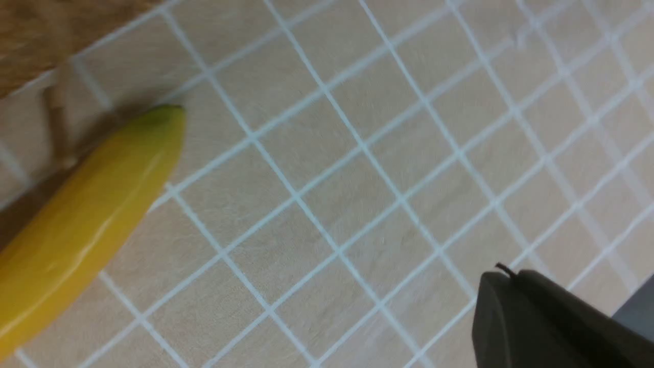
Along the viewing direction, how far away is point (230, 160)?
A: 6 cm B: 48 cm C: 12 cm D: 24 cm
D
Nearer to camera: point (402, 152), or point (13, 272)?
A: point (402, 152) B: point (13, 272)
B
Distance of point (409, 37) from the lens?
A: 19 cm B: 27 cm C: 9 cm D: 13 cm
B
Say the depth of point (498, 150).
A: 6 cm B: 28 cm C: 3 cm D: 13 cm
B
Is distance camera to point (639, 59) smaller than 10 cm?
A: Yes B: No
B
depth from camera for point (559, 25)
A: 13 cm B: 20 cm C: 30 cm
C
